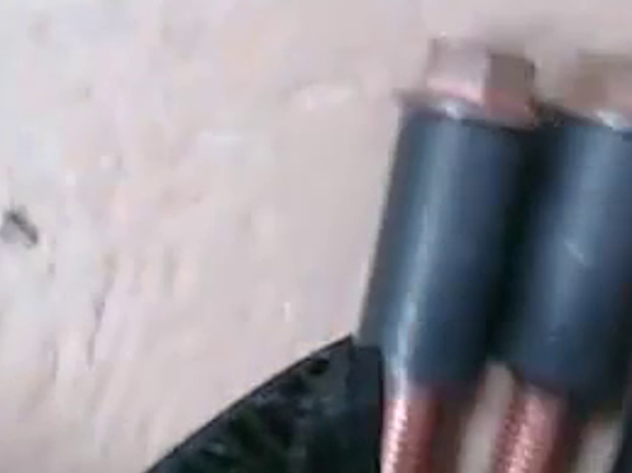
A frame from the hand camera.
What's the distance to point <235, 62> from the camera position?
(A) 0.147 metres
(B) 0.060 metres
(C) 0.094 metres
A
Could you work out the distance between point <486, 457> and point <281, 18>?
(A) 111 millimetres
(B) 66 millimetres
B
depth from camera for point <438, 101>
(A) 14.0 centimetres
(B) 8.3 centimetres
A
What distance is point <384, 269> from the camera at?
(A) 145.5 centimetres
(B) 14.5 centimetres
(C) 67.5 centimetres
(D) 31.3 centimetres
B
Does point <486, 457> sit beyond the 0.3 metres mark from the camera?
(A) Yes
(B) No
B
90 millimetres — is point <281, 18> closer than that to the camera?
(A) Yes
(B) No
B
